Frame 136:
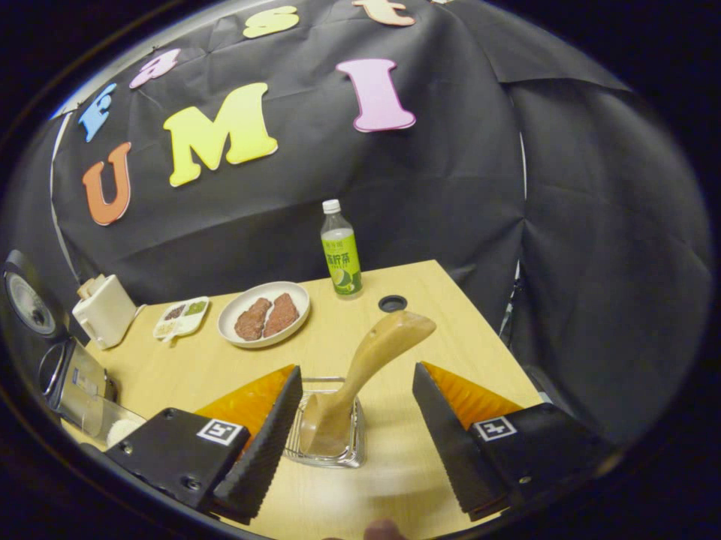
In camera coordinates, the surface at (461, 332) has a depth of 13.6 inches.
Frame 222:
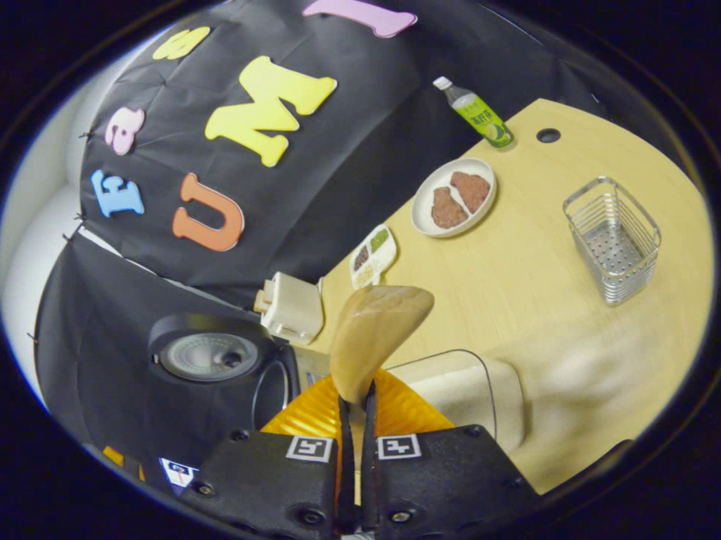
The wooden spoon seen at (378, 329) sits 3.5 inches from the camera.
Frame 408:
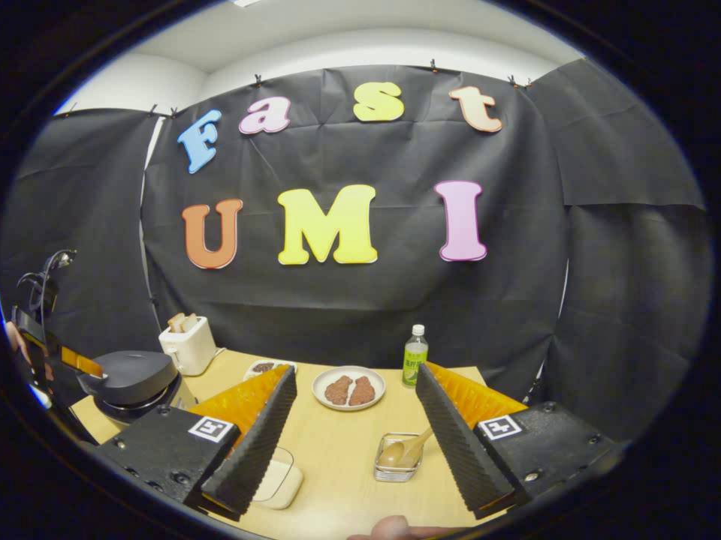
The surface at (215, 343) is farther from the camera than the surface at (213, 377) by 10.9 inches.
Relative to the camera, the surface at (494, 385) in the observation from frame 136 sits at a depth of 9.6 inches.
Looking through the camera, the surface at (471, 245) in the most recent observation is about 29.5 inches away.
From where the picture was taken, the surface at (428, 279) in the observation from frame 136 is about 19.5 inches away.
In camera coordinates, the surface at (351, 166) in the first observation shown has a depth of 22.5 inches.
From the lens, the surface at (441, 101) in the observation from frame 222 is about 18.1 inches away.
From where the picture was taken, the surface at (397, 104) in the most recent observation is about 29.2 inches away.
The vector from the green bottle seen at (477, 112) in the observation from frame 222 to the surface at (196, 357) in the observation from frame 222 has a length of 28.4 inches.
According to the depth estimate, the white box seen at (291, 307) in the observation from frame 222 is 23.6 inches from the camera.
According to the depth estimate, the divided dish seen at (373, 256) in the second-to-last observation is 24.0 inches from the camera.
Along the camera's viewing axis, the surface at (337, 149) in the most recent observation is 30.8 inches out.
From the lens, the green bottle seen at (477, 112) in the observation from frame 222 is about 12.1 inches away.
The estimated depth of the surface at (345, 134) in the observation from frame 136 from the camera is 21.0 inches.
